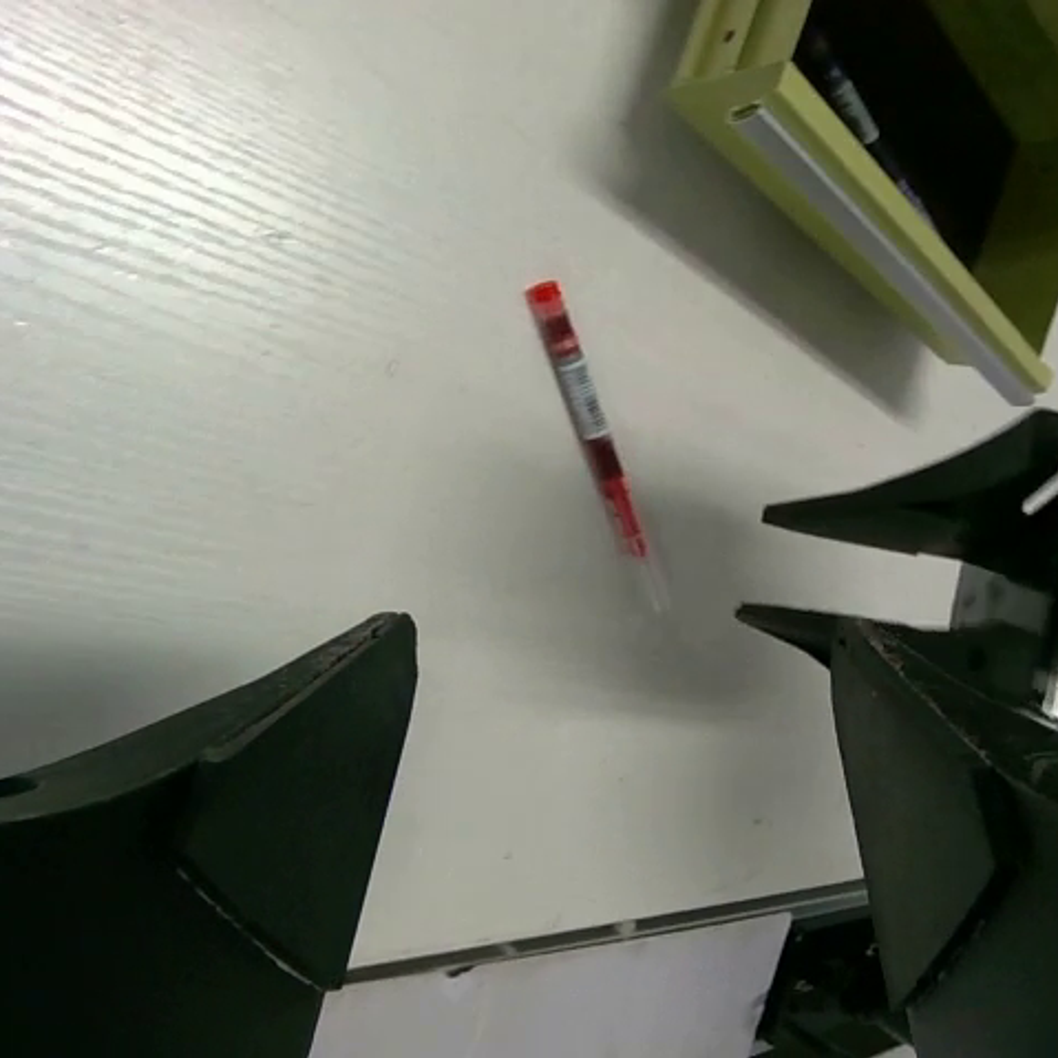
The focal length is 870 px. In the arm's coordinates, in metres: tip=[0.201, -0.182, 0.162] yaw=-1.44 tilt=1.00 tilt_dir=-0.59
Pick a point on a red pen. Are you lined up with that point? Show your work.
Red pen: at (546, 299)
Going straight down, the gripper lands at: (267, 523)
Offset right in the picture ≈ 0.099 m
Offset up in the picture ≈ 0.068 m
Picture right, in the arm's axes = (cos(yaw), sin(yaw)) = (cos(-1.44), sin(-1.44)) = (0.130, -0.991)
Picture up, in the arm's axes = (-sin(yaw), cos(yaw)) = (0.991, 0.130)
Move = offset right × picture right + offset up × picture up = 0.099 × (0.130, -0.991) + 0.068 × (0.991, 0.130) = (0.080, -0.089) m
New position = tip + move = (0.201, -0.182) + (0.080, -0.089) = (0.281, -0.271) m
Length of the move = √(0.080² + (-0.089)²) = 0.120 m
Lined up (within 0.02 m)? 0.120 ≥ 0.02, so no
